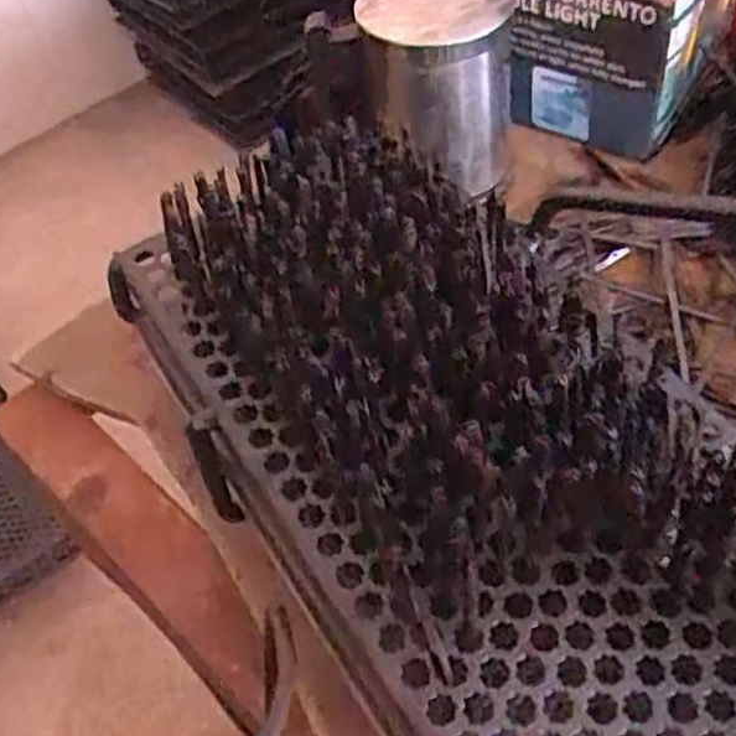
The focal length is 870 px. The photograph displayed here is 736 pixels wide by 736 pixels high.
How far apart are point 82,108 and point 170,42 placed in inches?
8.97

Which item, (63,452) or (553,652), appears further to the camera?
(63,452)

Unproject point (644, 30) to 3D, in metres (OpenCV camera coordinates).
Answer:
(0.145, -0.177, 0.441)

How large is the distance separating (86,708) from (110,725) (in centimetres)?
3.5

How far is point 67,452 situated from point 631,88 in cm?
35.8

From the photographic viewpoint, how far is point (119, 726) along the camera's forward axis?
35.24 inches

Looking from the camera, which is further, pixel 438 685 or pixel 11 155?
pixel 11 155

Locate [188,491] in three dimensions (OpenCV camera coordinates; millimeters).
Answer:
(-82, 57, 409)

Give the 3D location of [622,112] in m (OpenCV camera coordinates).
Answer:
(0.148, -0.149, 0.492)

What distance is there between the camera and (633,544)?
25.5cm

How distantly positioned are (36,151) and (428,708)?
151.9 centimetres

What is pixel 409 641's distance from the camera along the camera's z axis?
0.249 meters

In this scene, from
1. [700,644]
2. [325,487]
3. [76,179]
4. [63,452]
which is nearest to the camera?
[700,644]

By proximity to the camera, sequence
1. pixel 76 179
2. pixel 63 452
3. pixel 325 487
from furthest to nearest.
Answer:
1. pixel 76 179
2. pixel 63 452
3. pixel 325 487

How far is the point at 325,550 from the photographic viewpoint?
270 mm

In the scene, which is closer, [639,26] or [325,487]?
[325,487]

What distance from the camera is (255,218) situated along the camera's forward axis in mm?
319

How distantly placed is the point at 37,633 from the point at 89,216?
68.6cm

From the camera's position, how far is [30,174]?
1.495m

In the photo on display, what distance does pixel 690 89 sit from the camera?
1.683ft

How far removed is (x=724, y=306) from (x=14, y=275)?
1206 millimetres

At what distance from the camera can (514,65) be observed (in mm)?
494

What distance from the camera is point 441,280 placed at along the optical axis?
0.291m
